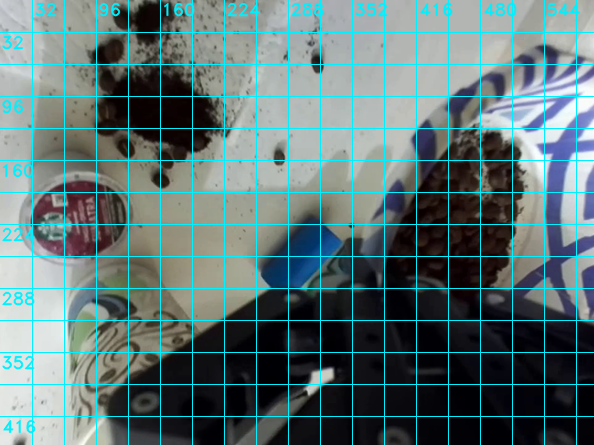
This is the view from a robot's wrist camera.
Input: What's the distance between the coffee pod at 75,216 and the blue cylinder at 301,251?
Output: 17.0 cm
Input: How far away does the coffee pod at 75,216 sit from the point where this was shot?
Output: 19.7 cm
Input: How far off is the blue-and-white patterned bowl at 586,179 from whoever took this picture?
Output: 19.0 cm
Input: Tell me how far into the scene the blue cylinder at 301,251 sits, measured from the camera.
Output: 33.2 cm
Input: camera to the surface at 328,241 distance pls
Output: 33.1 cm
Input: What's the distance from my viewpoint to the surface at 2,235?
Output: 23.5 cm
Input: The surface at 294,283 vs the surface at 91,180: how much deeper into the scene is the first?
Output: 13.7 cm
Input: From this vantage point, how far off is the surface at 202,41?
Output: 23.9 cm
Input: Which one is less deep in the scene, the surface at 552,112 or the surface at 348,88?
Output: the surface at 552,112
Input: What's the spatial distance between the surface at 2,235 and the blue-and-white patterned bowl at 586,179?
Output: 27.9 cm
